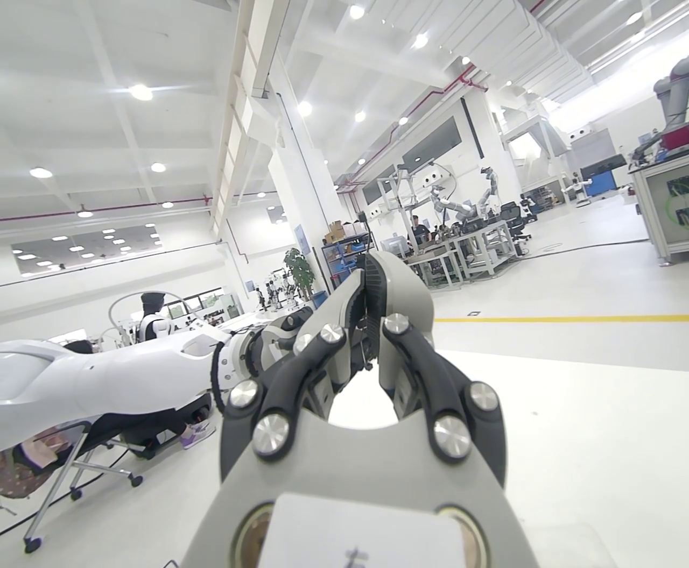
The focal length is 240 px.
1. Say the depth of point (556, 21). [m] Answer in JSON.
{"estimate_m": 5.20}
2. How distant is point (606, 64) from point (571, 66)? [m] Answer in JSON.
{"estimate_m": 0.70}
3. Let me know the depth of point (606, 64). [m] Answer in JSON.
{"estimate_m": 5.56}
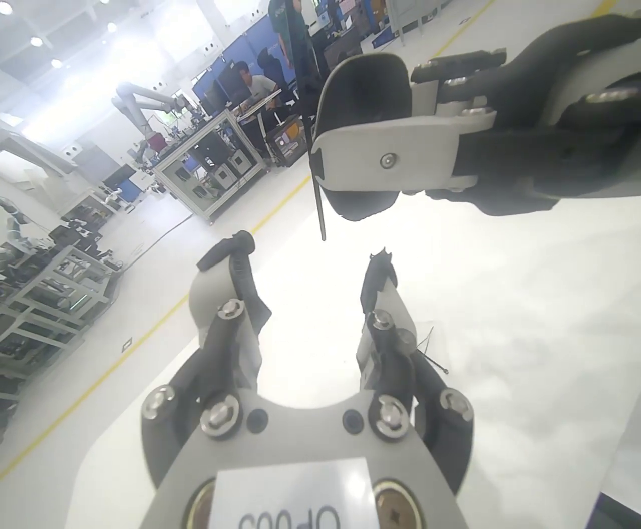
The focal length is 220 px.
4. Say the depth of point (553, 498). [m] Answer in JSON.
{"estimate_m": 0.18}
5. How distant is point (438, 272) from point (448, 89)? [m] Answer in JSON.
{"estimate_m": 0.33}
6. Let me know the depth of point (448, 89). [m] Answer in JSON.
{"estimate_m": 0.07}
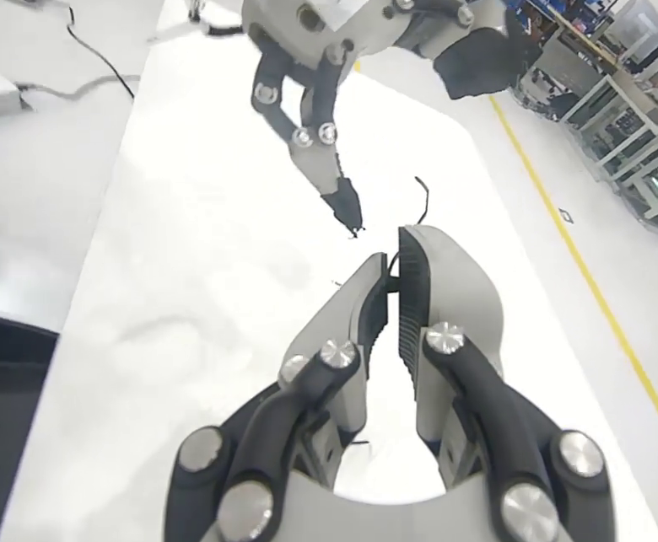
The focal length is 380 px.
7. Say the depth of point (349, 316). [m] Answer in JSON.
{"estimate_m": 0.10}
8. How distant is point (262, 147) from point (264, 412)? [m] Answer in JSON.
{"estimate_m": 0.44}
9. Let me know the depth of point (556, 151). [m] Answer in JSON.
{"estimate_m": 3.10}
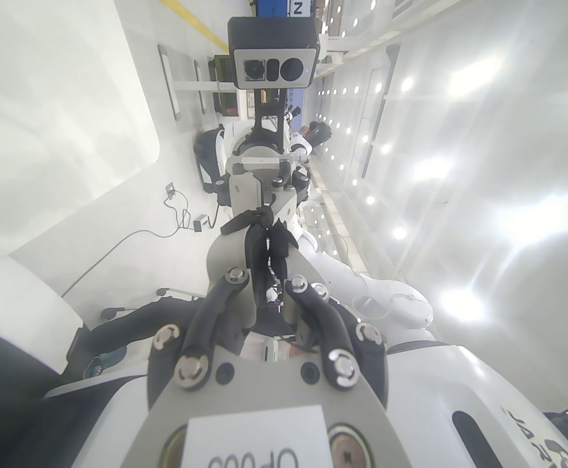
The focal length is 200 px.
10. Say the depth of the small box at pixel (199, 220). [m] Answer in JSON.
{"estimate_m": 2.23}
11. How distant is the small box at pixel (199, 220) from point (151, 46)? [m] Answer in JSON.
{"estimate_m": 1.45}
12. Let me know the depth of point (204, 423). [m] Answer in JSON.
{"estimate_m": 0.05}
